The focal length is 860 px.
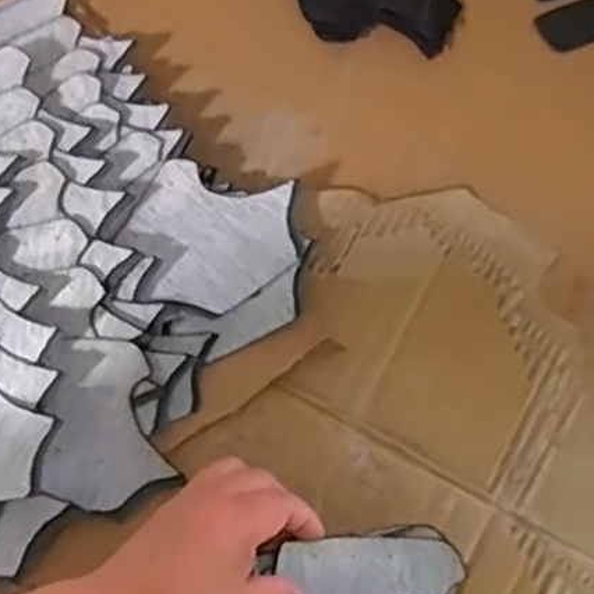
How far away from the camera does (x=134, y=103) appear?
0.602m

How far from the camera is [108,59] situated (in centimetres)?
61.5

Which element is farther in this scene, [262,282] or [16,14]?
[16,14]

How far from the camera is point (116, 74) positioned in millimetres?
608

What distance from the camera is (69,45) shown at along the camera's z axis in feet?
2.045

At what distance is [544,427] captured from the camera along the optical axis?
56.7cm

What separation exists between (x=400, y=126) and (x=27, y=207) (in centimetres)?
26.7

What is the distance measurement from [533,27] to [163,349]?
1.216 ft

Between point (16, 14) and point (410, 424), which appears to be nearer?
point (410, 424)

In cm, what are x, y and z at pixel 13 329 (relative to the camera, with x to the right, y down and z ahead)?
(-17.1, 2.0, 52.9)

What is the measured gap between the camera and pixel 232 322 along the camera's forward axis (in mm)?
569

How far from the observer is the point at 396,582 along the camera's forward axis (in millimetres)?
478

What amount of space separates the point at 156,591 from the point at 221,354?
0.184 meters

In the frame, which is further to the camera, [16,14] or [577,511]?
[16,14]

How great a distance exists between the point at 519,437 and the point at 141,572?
0.873ft

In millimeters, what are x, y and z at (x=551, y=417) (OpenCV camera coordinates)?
(169, 80, 568)

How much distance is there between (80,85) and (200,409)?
0.238m

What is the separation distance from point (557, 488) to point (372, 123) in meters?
0.286

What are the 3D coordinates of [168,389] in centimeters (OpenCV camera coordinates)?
(-8.1, 5.9, 54.9)

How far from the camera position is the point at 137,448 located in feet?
1.780

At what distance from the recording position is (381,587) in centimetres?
47.8
